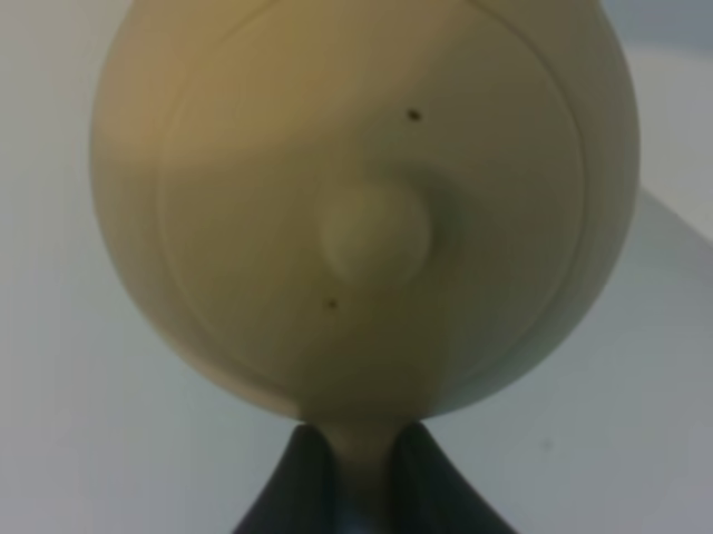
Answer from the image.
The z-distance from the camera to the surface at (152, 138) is 9.0 cm.
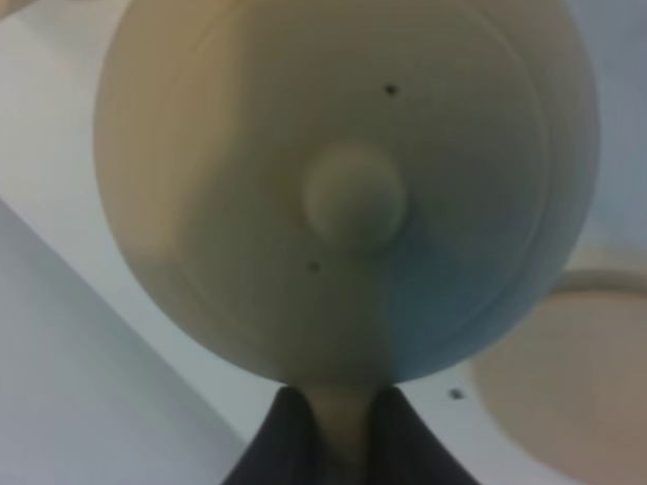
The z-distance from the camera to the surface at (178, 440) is 40.5 cm.
